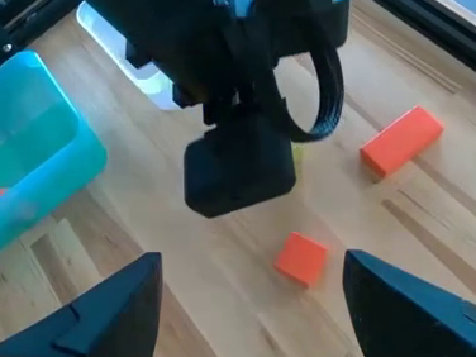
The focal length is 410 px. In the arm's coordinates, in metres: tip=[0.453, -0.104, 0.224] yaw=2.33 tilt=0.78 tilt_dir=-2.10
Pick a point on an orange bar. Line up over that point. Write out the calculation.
Orange bar: pixel (410, 133)
Spot straight below the gripper: (309, 329)
Offset right in the picture: about 0.093 m
Offset up in the picture: about 0.149 m
Picture right, in the arm's axes = (cos(yaw), sin(yaw)) = (cos(2.33), sin(2.33)) = (-0.688, 0.725)
Picture up, in the arm's axes = (-sin(yaw), cos(yaw)) = (-0.725, -0.688)
Move = offset right * picture right + offset up * picture up = 0.093 * (-0.688, 0.725) + 0.149 * (-0.725, -0.688) = (-0.172, -0.035) m
New position = tip + move = (0.453, -0.104) + (-0.172, -0.035) = (0.281, -0.139) m
Length of the move = sqrt((-0.172)^2 + (-0.035)^2) = 0.176 m
Lined up before moving (within 0.02 m)? 0.176 >= 0.02, so no
